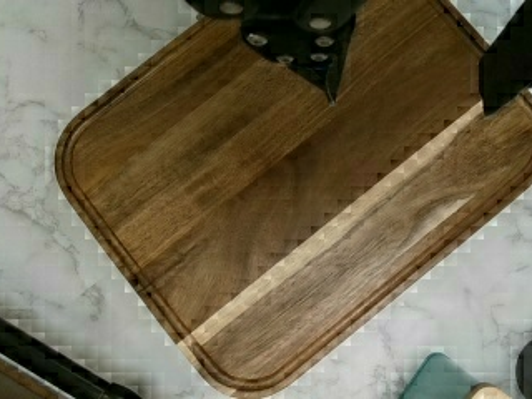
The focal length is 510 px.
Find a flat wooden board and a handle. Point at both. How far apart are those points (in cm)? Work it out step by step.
Flat wooden board: pixel (301, 206), depth ≈ 46.8 cm
Handle: pixel (27, 353), depth ≈ 38.9 cm
Gap in the image plane ≈ 23.2 cm
Depth gap = 46.8 − 38.9 = 7.9 cm
Total distance = √(gap in the image plane² + depth gap²) = √(23.2² + 7.9²) = 24.5 cm
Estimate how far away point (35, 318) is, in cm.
47.2
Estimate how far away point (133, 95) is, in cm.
48.3
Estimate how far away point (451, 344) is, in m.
0.46
